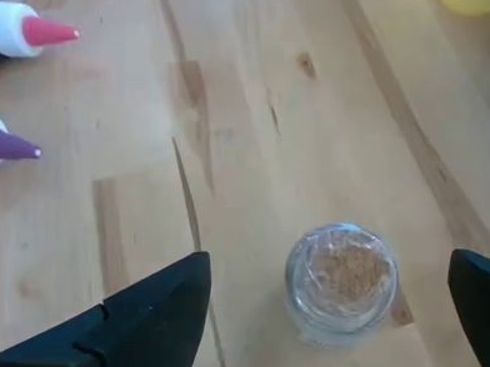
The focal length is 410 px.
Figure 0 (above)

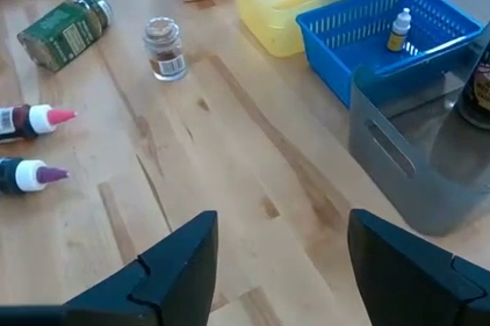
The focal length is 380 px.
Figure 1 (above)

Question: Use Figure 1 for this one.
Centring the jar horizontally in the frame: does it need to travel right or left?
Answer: right

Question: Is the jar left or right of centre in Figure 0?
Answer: right

